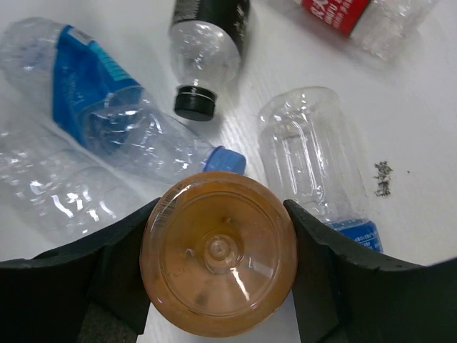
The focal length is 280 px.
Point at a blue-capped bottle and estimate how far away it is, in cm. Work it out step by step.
Pixel: (51, 61)
Endpoints: (87, 148), (138, 84)
Size in pixels = √((138 - 87)² + (148 - 84)²) = 82 px
Actual size ≈ 6.3 cm
Distance from the camera = focal length · actual size / size in pixels = 280 · 6.3 / 82 = 21.5 cm
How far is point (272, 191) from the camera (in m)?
0.23
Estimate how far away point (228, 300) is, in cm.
10.0
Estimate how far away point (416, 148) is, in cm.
23.5
